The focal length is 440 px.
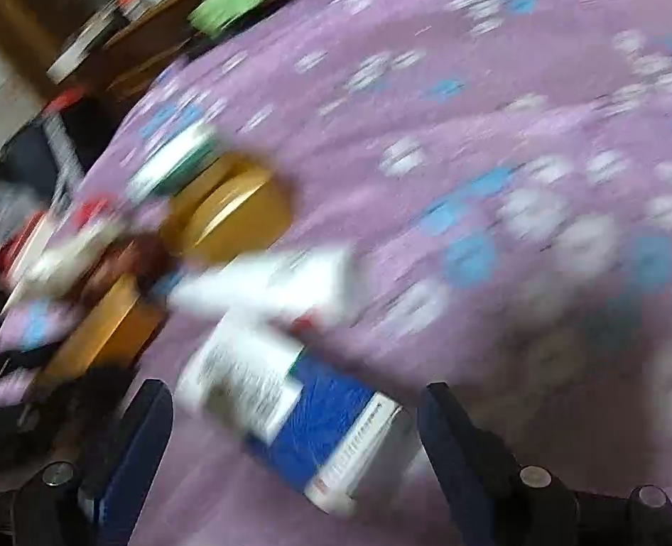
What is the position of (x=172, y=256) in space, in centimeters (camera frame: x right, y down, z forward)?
(-10.0, -1.0, 25.4)

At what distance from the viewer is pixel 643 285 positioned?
0.126 metres

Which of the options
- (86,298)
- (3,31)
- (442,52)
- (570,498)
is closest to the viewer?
(570,498)

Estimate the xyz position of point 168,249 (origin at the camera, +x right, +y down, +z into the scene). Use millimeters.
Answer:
(-102, -14, 251)

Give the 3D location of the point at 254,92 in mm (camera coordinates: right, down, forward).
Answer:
(-71, -164, 367)

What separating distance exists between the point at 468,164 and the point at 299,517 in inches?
6.68

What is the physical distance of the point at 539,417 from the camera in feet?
0.398

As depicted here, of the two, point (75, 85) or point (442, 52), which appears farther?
point (75, 85)

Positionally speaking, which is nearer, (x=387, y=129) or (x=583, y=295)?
(x=583, y=295)

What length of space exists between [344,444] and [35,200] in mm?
1274

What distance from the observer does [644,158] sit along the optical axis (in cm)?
15.2

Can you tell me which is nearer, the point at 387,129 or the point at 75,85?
the point at 387,129

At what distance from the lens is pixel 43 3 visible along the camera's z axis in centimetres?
93.4

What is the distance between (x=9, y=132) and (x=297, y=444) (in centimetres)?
181.2

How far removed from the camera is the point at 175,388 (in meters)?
0.194

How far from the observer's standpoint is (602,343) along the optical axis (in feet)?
0.407

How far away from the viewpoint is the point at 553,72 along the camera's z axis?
0.215 m

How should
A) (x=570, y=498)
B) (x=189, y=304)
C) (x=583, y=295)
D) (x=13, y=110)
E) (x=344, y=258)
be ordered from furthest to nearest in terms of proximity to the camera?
(x=13, y=110) > (x=189, y=304) > (x=344, y=258) > (x=583, y=295) > (x=570, y=498)

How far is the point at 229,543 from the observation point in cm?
13.7

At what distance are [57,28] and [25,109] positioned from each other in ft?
1.751

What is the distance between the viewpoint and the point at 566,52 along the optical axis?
22.0cm

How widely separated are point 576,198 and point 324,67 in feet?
0.826

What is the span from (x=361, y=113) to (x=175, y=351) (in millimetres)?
184
